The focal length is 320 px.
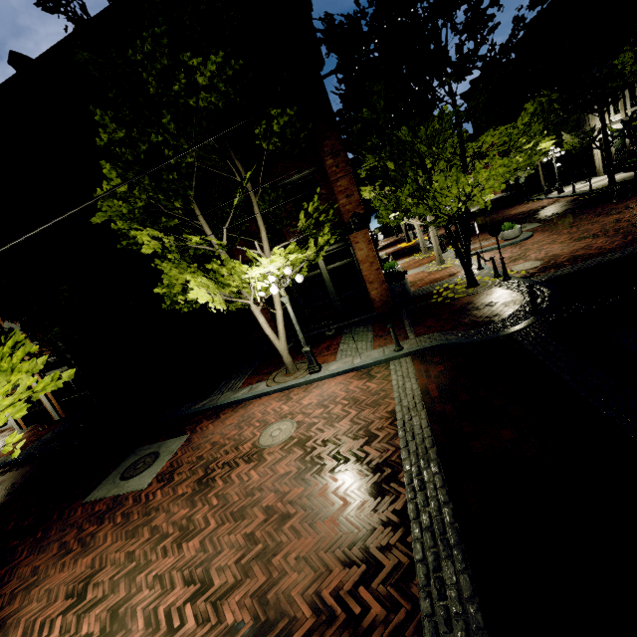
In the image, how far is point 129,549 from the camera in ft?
19.5

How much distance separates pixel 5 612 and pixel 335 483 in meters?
6.27

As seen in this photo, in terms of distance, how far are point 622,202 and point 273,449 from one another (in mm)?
20953

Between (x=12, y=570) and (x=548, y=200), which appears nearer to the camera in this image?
(x=12, y=570)

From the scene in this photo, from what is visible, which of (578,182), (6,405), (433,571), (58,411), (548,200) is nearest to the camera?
(6,405)

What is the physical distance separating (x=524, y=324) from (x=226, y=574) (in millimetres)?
8340

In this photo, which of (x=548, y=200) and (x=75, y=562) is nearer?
(x=75, y=562)

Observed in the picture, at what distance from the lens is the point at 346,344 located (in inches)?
450

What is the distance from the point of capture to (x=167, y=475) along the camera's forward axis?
7.93 m

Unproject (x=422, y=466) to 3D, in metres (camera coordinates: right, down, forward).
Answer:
(1.70, 2.41, 5.20)

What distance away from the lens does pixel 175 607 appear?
450 cm

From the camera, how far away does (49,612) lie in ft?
17.2

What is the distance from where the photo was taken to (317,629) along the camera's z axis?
11.8 feet

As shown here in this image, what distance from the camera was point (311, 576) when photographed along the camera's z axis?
4.19 meters

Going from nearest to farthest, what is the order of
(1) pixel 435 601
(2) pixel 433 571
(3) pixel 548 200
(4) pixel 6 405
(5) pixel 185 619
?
(4) pixel 6 405
(1) pixel 435 601
(2) pixel 433 571
(5) pixel 185 619
(3) pixel 548 200

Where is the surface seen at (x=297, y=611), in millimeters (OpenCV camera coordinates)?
(-259, 3546, 3854)

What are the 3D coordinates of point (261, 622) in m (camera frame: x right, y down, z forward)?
(-0.70, 3.71, 3.89)

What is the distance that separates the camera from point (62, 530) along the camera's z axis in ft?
24.2

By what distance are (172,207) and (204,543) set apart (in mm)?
7987

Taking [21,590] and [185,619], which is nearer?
[185,619]

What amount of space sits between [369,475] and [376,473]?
12cm

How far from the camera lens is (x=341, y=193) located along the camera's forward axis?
1240 cm

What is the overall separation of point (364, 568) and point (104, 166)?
9378 mm
